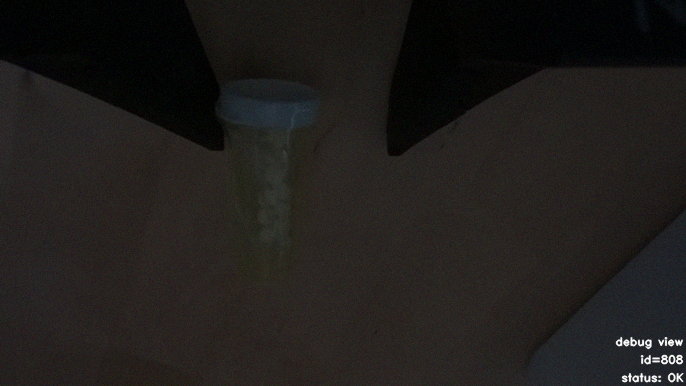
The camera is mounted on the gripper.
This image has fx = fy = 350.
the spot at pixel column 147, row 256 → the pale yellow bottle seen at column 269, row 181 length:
2.3 inches
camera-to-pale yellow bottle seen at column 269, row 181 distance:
3.9 inches
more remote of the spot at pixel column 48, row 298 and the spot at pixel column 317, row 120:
the spot at pixel column 48, row 298
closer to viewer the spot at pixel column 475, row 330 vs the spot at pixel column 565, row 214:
the spot at pixel column 565, row 214
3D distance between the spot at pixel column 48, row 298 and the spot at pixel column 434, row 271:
5.7 inches
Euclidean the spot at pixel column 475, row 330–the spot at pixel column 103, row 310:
5.6 inches
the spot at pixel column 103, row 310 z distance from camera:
5.3 inches
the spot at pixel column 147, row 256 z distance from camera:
4.8 inches
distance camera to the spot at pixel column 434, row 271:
4.6 inches
